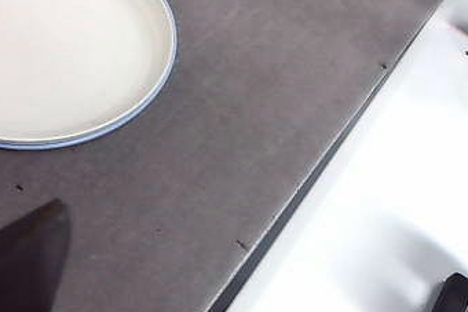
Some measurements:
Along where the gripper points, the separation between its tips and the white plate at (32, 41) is 36.6 centimeters.
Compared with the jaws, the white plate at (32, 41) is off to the left.
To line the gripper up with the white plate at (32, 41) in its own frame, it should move 21.6 centimeters to the left and 8.7 centimeters down.
